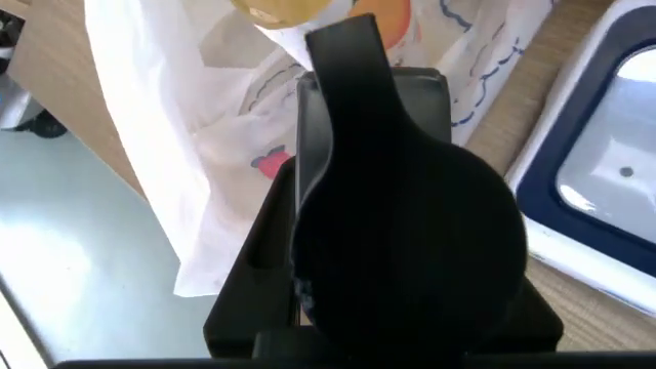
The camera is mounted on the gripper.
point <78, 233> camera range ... 149.6 cm
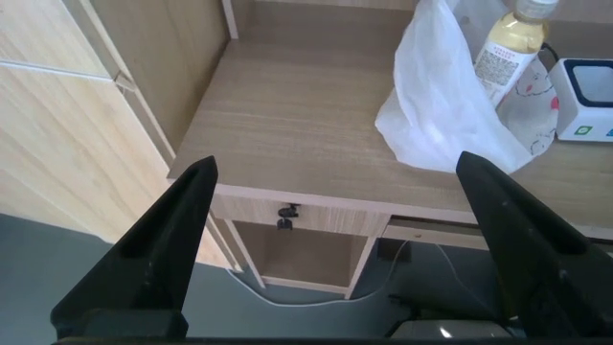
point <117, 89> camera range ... 37.9 cm
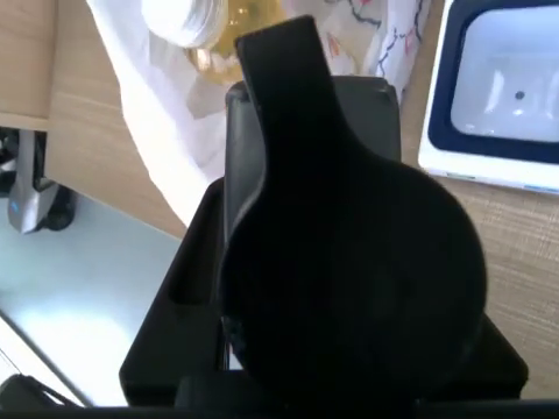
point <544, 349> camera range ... 25.8 cm
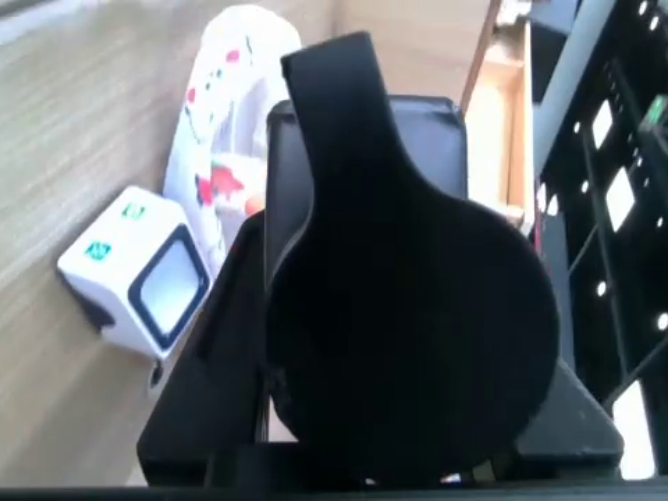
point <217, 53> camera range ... 37.2 cm
